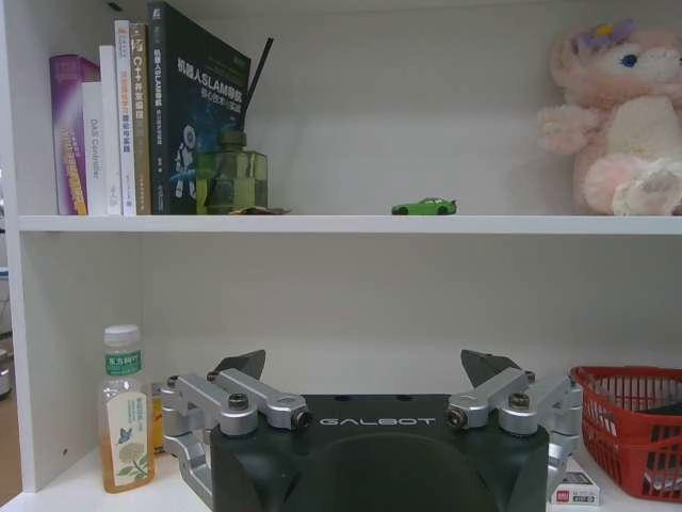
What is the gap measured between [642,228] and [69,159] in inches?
26.48

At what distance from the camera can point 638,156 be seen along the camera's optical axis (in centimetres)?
50.3

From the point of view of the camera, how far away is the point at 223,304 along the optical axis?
0.725m

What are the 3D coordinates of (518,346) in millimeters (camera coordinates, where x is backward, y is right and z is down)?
(-675, 283, 136)

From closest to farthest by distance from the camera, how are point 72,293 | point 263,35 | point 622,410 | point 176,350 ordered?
point 622,410
point 72,293
point 263,35
point 176,350

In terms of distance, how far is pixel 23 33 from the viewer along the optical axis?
0.497 meters

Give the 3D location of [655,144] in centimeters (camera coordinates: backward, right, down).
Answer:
(-50.4, 37.9, -14.2)

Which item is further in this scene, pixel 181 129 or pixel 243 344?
pixel 243 344

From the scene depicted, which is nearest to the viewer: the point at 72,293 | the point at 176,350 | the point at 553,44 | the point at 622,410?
the point at 622,410

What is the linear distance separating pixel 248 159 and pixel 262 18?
269 millimetres

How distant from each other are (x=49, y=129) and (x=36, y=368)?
0.303 meters

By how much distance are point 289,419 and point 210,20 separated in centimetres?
72.5

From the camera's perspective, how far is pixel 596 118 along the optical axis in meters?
0.538

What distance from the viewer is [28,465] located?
1.700 feet

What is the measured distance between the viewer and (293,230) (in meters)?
0.455

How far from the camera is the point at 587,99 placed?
1.827ft

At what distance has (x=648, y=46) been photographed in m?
0.523

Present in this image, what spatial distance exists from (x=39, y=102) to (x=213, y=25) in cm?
29.6

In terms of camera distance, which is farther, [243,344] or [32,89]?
[243,344]

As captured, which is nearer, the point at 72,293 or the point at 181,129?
the point at 181,129

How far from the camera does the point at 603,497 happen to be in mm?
518

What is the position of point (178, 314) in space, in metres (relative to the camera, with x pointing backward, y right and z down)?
(-0.735, -0.289, 0.092)

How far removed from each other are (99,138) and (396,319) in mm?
500
